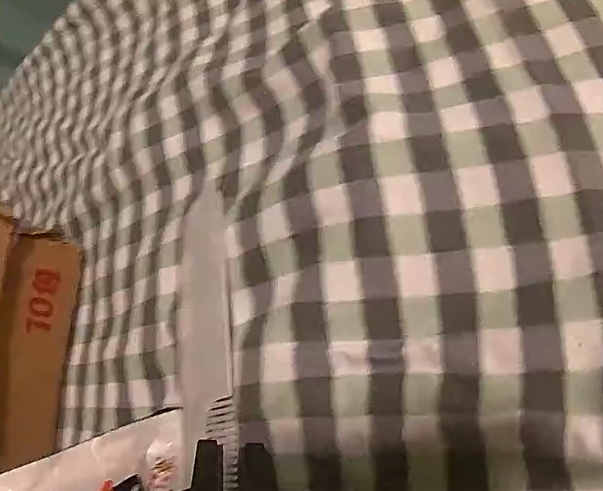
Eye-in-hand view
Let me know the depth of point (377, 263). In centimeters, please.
About 11.5 cm.
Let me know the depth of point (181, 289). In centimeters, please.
About 15.8 cm.
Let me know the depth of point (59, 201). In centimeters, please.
About 25.4 cm.
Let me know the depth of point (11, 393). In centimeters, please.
About 17.3 cm.
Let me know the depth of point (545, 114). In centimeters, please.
About 10.5 cm.
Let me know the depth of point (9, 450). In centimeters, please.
About 16.4 cm.
